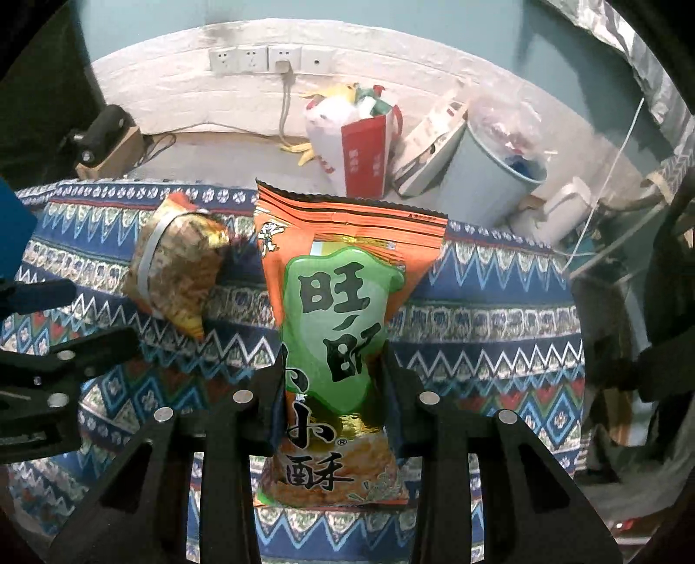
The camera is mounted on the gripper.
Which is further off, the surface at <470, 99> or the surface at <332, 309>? The surface at <470, 99>, I'd say.
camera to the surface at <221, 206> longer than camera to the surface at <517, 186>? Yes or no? No.
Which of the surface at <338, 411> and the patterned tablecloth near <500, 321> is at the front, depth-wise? The surface at <338, 411> sits closer.
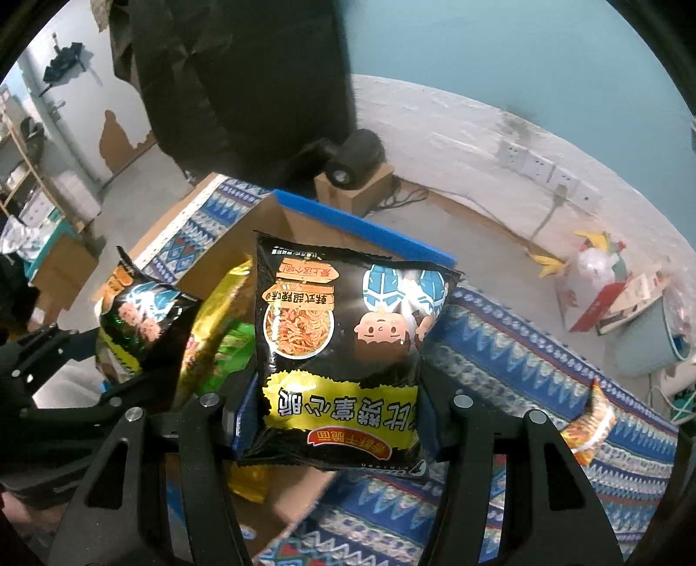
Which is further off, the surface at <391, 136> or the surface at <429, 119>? The surface at <391, 136>, I'd say.
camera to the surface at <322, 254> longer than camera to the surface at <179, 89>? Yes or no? No.
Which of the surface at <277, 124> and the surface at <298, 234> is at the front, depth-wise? The surface at <298, 234> sits closer.
